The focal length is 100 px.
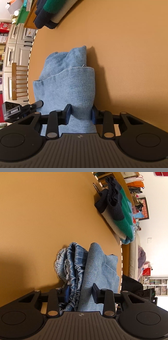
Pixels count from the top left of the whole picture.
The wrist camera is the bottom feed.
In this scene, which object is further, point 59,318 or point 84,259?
point 84,259

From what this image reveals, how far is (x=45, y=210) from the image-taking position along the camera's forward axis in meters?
0.130

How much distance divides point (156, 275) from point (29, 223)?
3.802 metres

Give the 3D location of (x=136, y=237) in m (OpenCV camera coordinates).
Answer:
(0.821, -0.299, 1.345)

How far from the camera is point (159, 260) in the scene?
6.427 feet

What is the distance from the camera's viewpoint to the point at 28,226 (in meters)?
0.107

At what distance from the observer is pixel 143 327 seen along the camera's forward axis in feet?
0.126

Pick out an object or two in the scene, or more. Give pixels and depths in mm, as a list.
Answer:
- tan table (22,223): 99 mm

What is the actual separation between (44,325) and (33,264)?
0.085 metres

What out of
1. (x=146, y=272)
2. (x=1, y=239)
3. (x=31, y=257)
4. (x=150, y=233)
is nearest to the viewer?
(x=1, y=239)

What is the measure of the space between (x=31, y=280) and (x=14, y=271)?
0.087ft

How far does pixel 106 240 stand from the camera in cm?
32.8

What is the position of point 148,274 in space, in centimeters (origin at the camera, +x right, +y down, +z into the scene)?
(198.6, 53.1, 247.9)

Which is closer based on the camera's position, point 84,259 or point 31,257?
point 31,257

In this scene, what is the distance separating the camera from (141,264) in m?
1.510

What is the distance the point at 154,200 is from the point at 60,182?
1294 millimetres

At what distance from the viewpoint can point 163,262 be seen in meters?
1.938

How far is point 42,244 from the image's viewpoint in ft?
0.411
